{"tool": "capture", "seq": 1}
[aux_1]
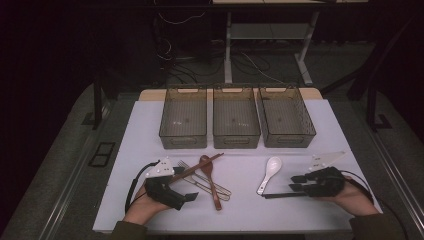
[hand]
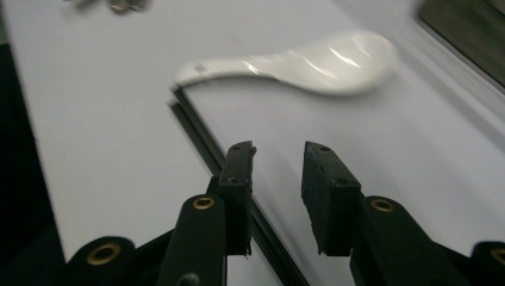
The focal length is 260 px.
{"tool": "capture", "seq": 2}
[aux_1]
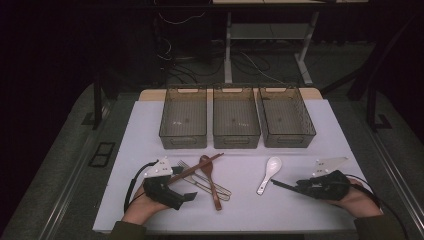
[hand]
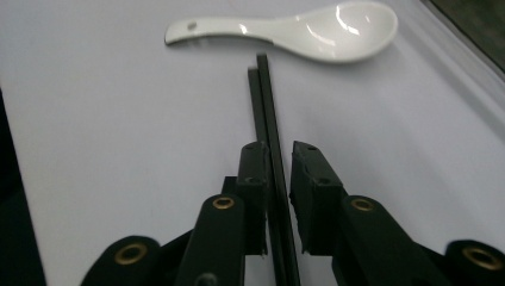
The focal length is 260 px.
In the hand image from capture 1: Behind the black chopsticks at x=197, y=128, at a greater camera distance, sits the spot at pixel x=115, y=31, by 0.044 m.
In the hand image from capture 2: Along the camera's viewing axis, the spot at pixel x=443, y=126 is 0.139 m out.
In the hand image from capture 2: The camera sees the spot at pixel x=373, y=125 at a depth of 0.140 m.
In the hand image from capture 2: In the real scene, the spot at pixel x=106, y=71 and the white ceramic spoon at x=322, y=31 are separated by 0.130 m, point to point.
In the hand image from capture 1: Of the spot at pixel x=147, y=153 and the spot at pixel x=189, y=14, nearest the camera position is the spot at pixel x=147, y=153.
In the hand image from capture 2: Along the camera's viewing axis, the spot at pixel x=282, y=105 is 0.146 m out.
